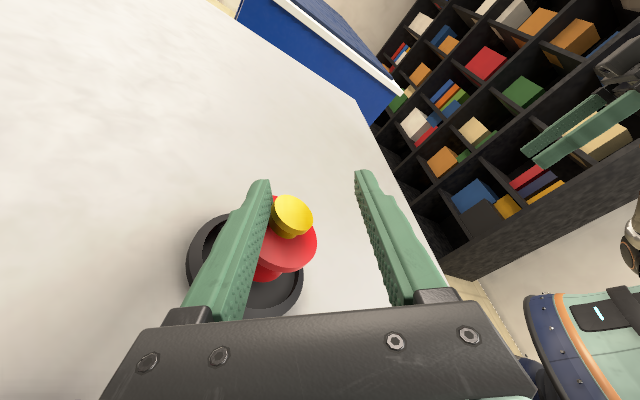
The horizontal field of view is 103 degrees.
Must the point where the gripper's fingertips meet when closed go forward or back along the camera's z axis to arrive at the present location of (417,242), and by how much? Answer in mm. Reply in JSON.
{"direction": "back", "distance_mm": 72}

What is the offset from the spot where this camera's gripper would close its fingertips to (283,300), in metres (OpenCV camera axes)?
(-0.023, 0.084, 0.024)

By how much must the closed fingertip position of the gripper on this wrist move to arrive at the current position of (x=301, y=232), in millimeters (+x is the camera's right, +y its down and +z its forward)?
(-7, 29, -12)

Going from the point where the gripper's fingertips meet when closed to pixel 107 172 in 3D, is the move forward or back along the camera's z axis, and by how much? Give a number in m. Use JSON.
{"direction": "forward", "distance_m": 0.019}

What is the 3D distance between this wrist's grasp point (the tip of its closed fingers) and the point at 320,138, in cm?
29.5

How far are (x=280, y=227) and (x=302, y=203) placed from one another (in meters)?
0.03

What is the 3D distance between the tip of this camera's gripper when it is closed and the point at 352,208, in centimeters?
19.6

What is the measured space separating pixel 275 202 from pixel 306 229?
0.03m

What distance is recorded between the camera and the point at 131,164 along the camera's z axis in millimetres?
202

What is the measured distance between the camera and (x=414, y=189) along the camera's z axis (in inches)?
133.62

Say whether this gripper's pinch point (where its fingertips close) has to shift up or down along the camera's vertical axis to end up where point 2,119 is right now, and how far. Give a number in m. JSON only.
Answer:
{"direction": "up", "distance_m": 0.044}

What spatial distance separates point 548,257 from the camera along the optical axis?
2.41 m

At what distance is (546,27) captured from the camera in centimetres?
218.5

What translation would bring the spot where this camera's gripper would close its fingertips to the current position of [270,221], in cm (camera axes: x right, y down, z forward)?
(-2.6, 2.2, -0.7)

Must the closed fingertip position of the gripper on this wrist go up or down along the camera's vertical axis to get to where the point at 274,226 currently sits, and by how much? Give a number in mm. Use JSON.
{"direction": "down", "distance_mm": 25}

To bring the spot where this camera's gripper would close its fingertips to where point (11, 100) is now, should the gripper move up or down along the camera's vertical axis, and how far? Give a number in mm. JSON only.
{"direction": "up", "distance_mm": 61}

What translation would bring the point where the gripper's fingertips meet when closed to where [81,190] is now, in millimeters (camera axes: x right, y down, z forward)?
(-152, 3, 1)

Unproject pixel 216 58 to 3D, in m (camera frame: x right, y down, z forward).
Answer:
(-0.165, -0.226, 0.411)

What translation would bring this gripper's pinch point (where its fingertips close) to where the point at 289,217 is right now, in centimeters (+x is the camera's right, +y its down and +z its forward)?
(-1.4, 1.9, -1.4)

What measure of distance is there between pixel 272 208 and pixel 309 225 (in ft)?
0.08
